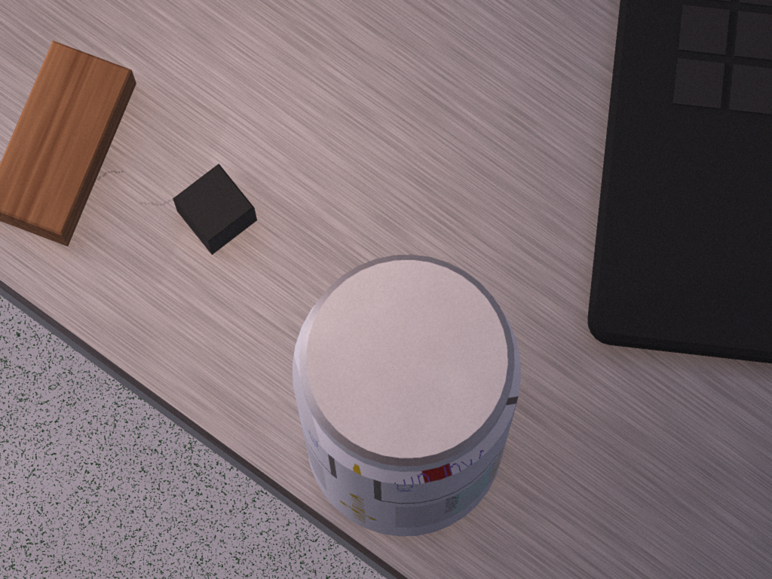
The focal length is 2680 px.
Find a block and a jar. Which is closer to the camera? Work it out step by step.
Block: at (62, 142), depth ≈ 89.9 cm
Jar: at (405, 393), depth ≈ 74.5 cm
Depths: 74.5 < 89.9
Answer: jar
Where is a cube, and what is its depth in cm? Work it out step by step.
Position in the image: (215, 209)
Edge pixels: (194, 182), (236, 235)
Apparent size = √((236 − 194)² + (235 − 182)²) = 68 px
Real size ≈ 2.3 cm
Distance from the camera = focal length × real size ÷ apparent size = 2680 × 2.3 ÷ 68 = 90.6 cm
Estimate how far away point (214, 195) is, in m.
0.894
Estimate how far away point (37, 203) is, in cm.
89.5
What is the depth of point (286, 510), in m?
1.623
